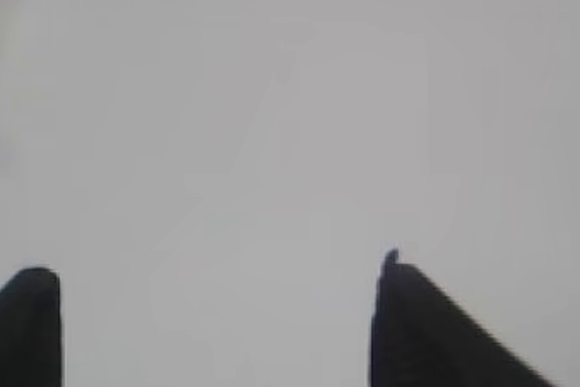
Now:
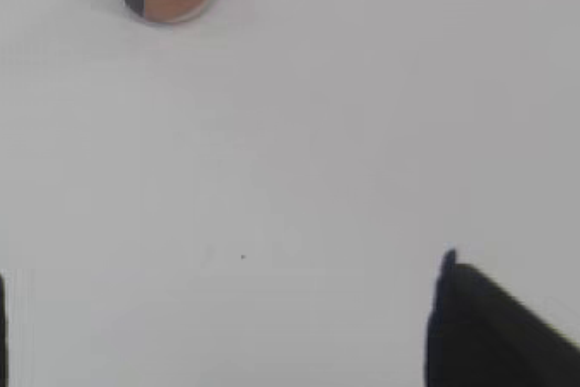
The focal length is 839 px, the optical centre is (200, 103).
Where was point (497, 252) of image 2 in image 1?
[304, 332]
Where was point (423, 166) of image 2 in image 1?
[214, 265]
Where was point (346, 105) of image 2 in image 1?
[124, 224]
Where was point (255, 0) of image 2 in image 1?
[4, 138]
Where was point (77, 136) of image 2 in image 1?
out of view
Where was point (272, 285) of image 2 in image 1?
out of view
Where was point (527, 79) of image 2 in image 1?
[285, 143]
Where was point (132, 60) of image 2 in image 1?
out of view
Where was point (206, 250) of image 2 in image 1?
out of view
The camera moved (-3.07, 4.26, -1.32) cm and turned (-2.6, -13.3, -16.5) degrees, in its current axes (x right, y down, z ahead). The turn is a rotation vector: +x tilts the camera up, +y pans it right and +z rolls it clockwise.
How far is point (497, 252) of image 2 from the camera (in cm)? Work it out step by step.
Same point in image 1: (304, 332)
Lens distortion: small
Corrected for the turn = (304, 332) rotated by (2.6, 13.3, 16.5) degrees = (437, 351)
Disparity in y = 351 - 252 = 99 px
Pixels from centre = 351 - 103 = 248 px
Depth = (focal length * move down - pixels from centre * move ahead) / disparity = (839 * 4.26 - 248 * (-1.32)) / 99 = (3574.14 - (-327.36)) / 99 = 3901.5 / 99 = 39.4 cm
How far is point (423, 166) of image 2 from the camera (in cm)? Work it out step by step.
Same point in image 1: (214, 265)
Lens distortion: small
Corrected for the turn = (214, 265) rotated by (2.6, 13.3, 16.5) degrees = (367, 255)
Disparity in y = 255 - 166 = 89 px
Pixels from centre = 255 - 103 = 152 px
Depth = (focal length * move down - pixels from centre * move ahead) / disparity = (839 * 4.26 - 152 * (-1.32)) / 89 = (3574.14 - (-200.64)) / 89 = 3774.78 / 89 = 42.4 cm
